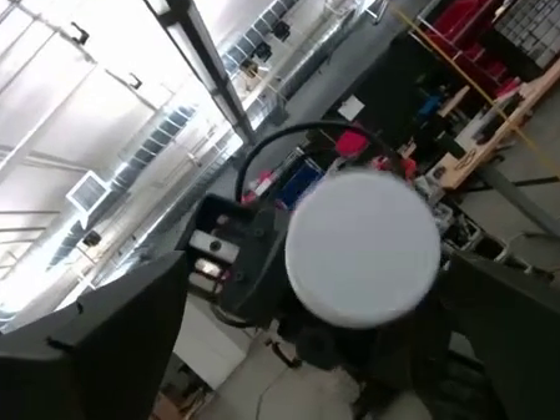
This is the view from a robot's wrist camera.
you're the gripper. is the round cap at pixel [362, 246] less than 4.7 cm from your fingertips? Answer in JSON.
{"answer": true}
